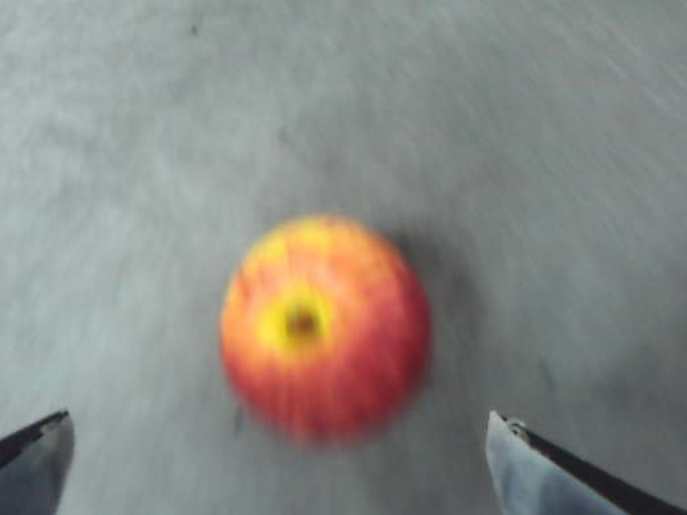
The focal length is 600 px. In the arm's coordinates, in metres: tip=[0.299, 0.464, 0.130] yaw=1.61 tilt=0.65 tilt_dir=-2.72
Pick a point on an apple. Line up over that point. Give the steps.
Apple: pixel (327, 339)
Going straight down, the gripper lands at: (342, 435)
Gap right in the image ≈ -0.002 m
Gap up in the image ≈ 0.028 m
Image right, in the arm's axes = (cos(yaw), sin(yaw)) = (cos(1.61), sin(1.61)) = (-0.039, 0.999)
Image up, in the arm's axes = (-sin(yaw), cos(yaw)) = (-0.999, -0.039)
Move = gap right × image right + gap up × image up = -0.002 × (-0.039, 0.999) + 0.028 × (-0.999, -0.039) = (-0.028, -0.003) m
Goal = tip + move = (0.299, 0.464) + (-0.028, -0.003) = (0.271, 0.461) m
Distance to move = √((-0.028)² + (-0.003)²) = 0.028 m
Lined up to begin with (within 0.02 m)? 0.028 ≥ 0.02, so no
